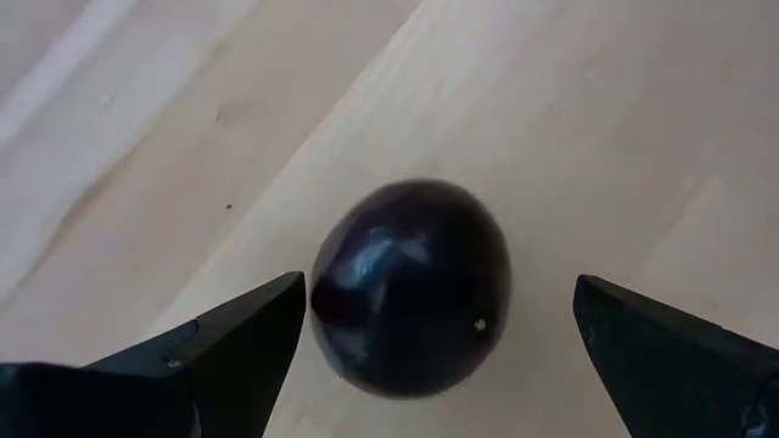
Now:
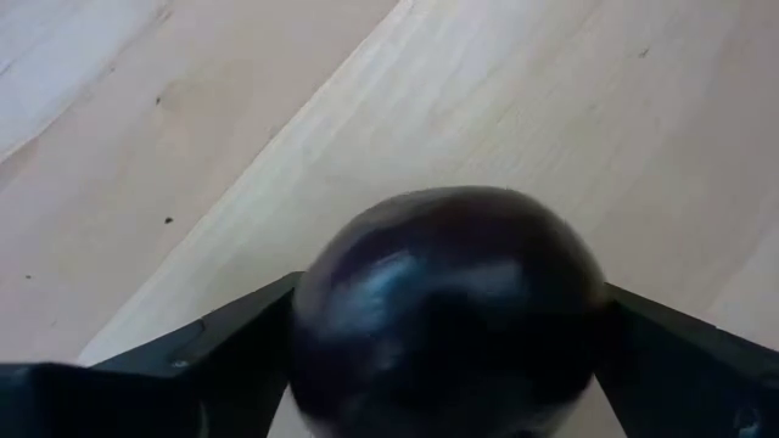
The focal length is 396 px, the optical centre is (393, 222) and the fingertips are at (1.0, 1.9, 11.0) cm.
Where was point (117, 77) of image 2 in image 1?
[188, 99]
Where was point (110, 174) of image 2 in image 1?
[185, 174]
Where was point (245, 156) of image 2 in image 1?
[283, 155]
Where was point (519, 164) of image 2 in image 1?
[494, 150]
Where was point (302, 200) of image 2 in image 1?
[327, 185]
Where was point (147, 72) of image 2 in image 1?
[210, 95]
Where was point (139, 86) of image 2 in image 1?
[203, 106]
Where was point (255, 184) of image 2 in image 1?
[291, 176]
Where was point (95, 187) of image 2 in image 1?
[174, 184]
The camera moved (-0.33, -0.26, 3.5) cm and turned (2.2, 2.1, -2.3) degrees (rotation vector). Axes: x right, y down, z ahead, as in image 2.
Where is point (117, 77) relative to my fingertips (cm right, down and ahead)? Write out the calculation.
Match in image 1: (188, 99)
Lens distortion: small
Corrected for the turn = (188, 99) rotated by (-2.2, -2.1, 2.3) degrees = (177, 105)
Shift in x = 177 - 117 = 60 px
Pixels from centre = 177 - 393 = -216 px
Depth = (focal length · move right - pixels from centre · move ahead) / shift = (396 · (-0.33) - (-216) · 3.5) / 60 = (-130.68 - (-756)) / 60 = 625.32 / 60 = 10.4 cm
Right of the camera ≈ -7.4 cm
Down from the camera ≈ -3.9 cm
From the fingertips = (right, down, depth) - fingertips = (-7.4, -3.9, 10.4) - (1.0, 1.9, 11.0) = (-8.4, -5.8, -0.6) cm
Would closing now pinch that exact spot? no
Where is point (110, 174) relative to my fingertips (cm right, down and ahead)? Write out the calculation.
Match in image 1: (185, 174)
Lens distortion: small
Corrected for the turn = (185, 174) rotated by (-2.2, -2.1, 2.3) degrees = (169, 180)
Shift in x = 169 - 110 = 59 px
Pixels from centre = 169 - 393 = -224 px
Depth = (focal length · move right - pixels from centre · move ahead) / shift = (396 · (-0.33) - (-224) · 3.5) / 59 = (-130.68 - (-784)) / 59 = 653.32 / 59 = 11.1 cm
Right of the camera = (x - centre x) · depth / focal length = (110 - 393) · 11.1 / 396 = -7.9 cm
Down from the camera = (y - centre y) · depth / focal length = (174 - 222) · 11.1 / 396 = -1.3 cm
From the fingertips = (right, down, depth) - fingertips = (-7.9, -1.3, 11.1) - (1.0, 1.9, 11.0) = (-8.9, -3.2, 0.1) cm
Would closing now pinch that exact spot? no
